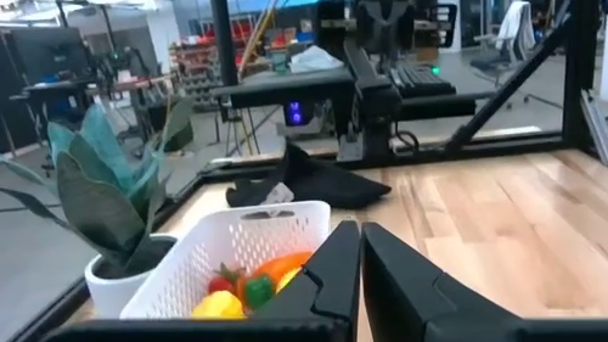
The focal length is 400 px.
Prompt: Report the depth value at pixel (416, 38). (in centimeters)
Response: 54.7 centimeters.

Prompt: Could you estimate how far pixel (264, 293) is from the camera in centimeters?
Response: 43.0 centimeters.

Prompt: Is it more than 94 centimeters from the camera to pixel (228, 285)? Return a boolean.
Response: False

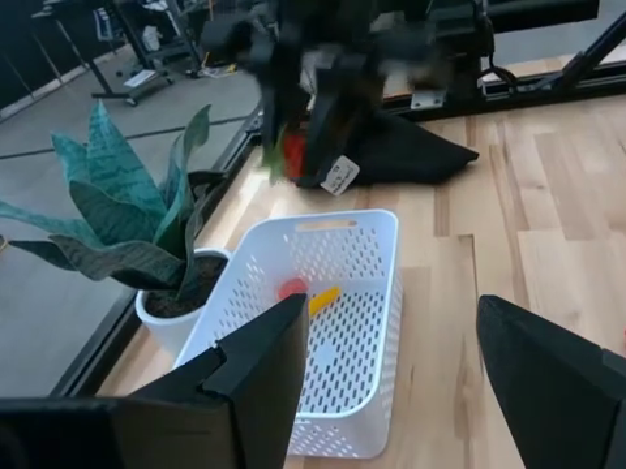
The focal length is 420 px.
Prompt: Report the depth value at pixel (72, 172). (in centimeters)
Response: 42.5 centimeters.

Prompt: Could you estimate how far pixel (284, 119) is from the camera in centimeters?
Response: 30.3 centimeters.

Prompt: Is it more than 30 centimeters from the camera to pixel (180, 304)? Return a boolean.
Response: True

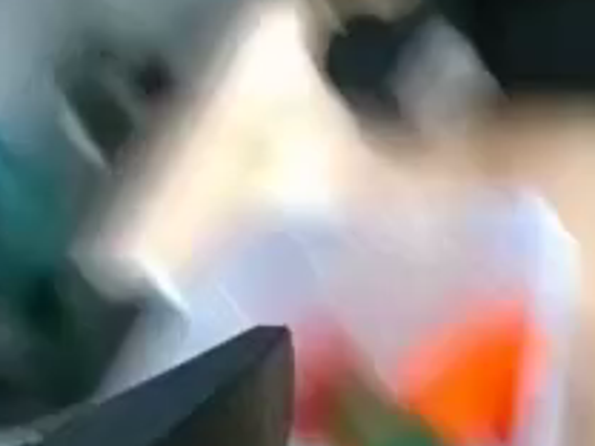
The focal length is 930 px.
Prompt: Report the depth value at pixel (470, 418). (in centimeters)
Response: 40.8 centimeters.

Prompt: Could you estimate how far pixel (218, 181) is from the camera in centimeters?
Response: 64.8 centimeters.

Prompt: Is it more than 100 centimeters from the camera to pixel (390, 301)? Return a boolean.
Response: False

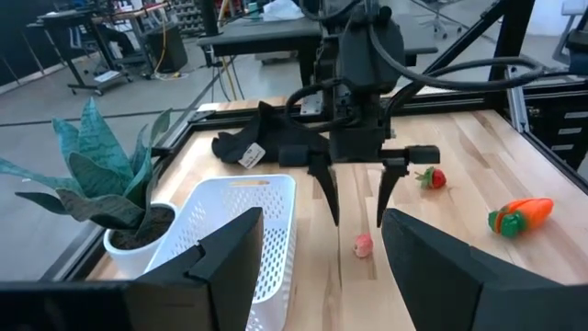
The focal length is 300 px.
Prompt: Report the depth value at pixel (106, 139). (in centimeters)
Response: 41.6 centimeters.

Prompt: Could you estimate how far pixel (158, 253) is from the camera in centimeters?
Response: 37.5 centimeters.

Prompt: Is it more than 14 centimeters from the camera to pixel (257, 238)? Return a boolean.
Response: False

